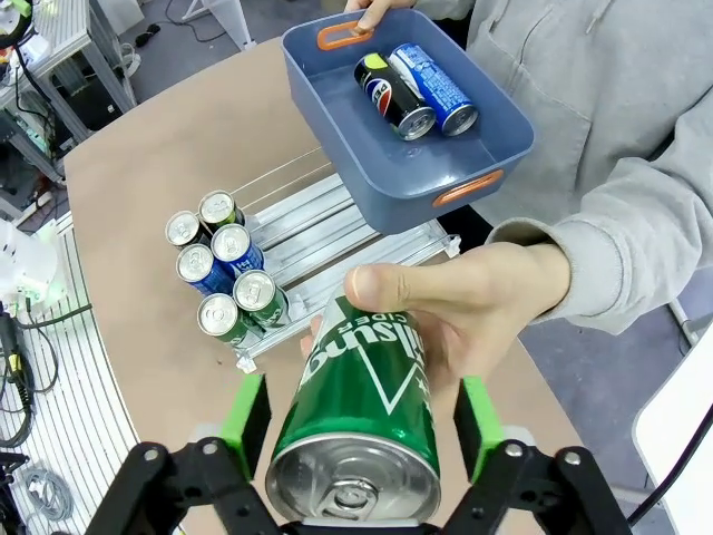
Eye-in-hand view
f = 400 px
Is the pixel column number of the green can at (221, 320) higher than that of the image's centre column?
no
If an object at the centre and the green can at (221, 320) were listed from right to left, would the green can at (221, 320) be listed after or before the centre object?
after
